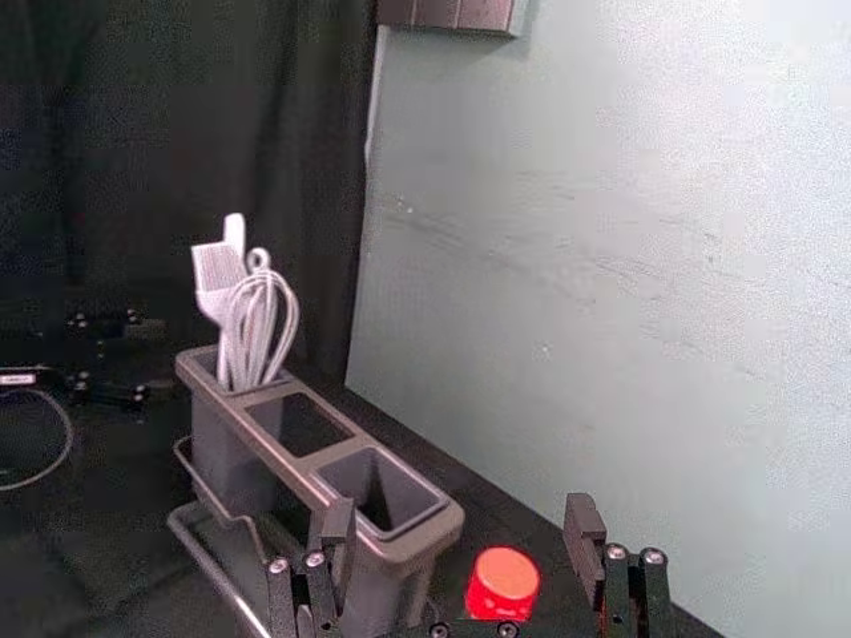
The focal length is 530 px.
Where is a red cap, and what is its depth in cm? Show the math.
Position in the image: (503, 576)
Edge pixels: (470, 578), (539, 592)
Size in the image = sqrt((539 - 470)^2 + (592 - 578)^2) = 70 px
Real size: about 3.1 cm
Depth = focal length * real size / size in the image = 530 * 3.1 / 70 = 23.5 cm
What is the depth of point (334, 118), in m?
0.92
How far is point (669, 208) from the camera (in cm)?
67.3
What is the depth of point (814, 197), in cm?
57.6
